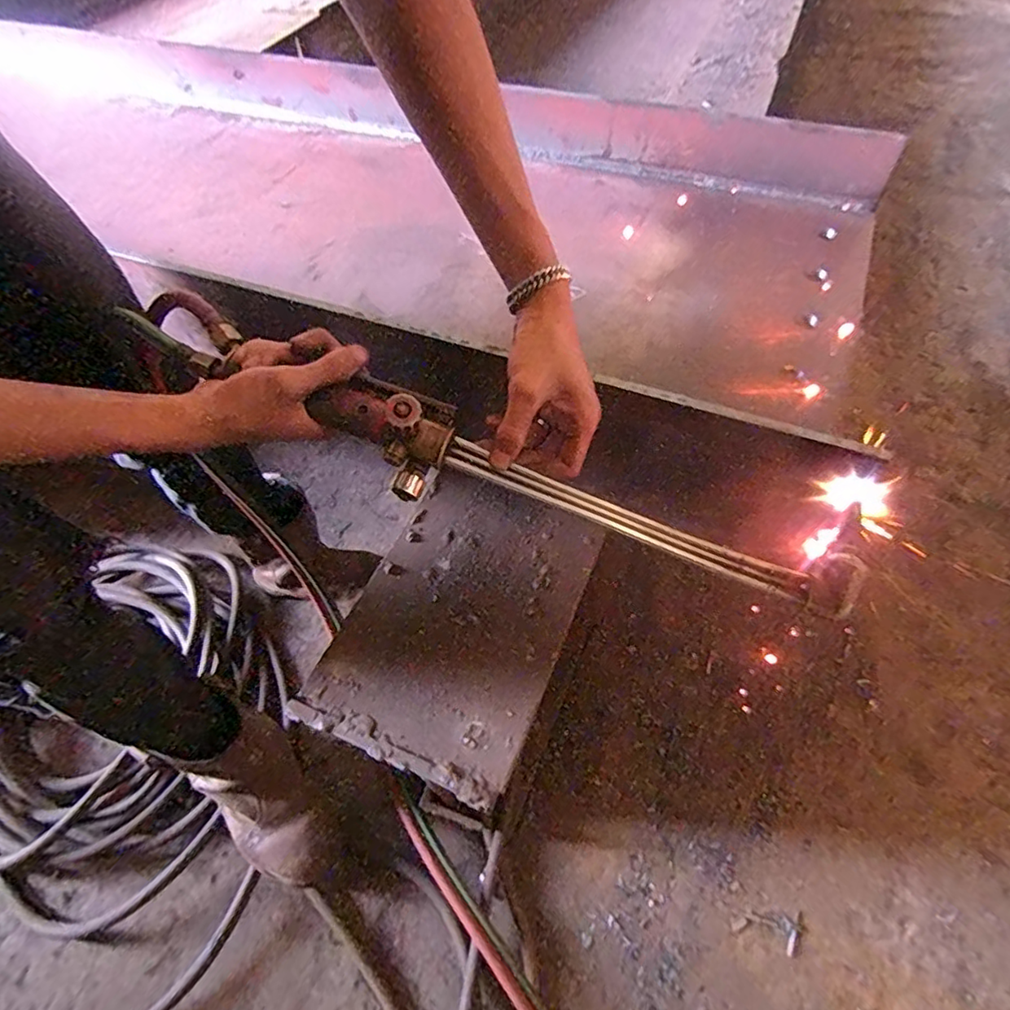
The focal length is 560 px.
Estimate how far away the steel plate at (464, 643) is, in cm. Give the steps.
Opposite edges: (525, 498), (388, 764)
Real span ~ 28.9 cm
Span in the image = sqrt((525 - 388)**2 + (764 - 498)**2) = 299 px
Distance = focal length * real span / span in the image = 560 * 28.9 / 299 = 54.1 cm
